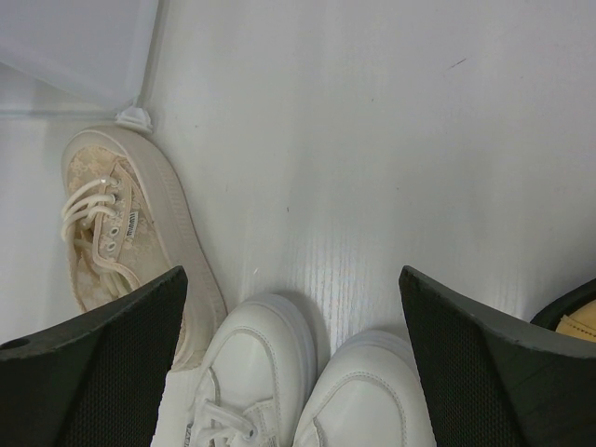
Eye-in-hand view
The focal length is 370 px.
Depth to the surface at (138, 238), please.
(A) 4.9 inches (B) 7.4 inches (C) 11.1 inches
C
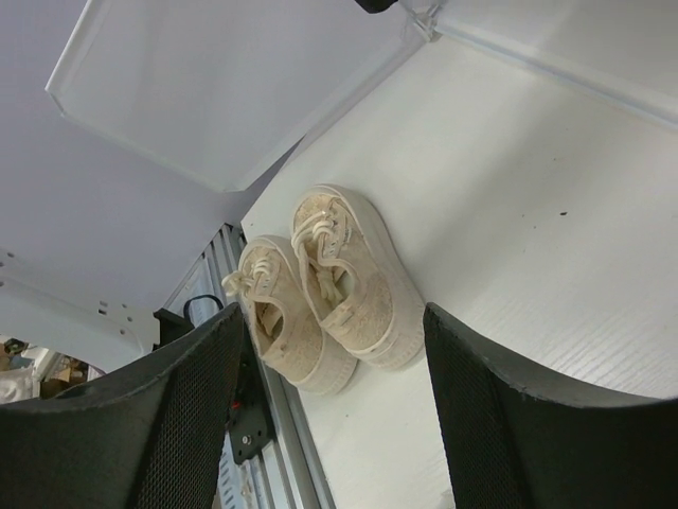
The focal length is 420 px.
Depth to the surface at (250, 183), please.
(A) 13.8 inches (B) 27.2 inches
B
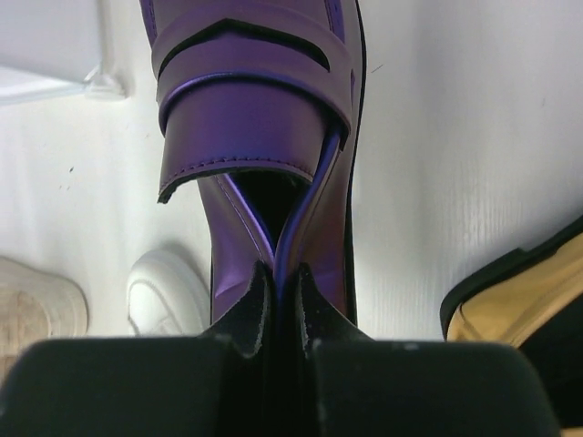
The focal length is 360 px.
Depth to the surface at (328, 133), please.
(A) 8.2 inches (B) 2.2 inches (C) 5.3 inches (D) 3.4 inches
C
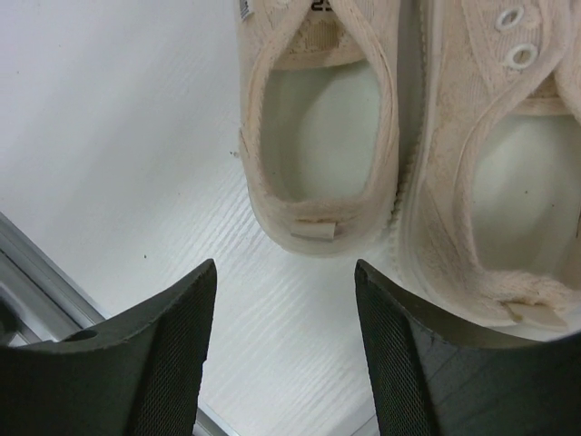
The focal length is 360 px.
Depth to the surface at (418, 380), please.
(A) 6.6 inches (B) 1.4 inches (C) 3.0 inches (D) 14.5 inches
C
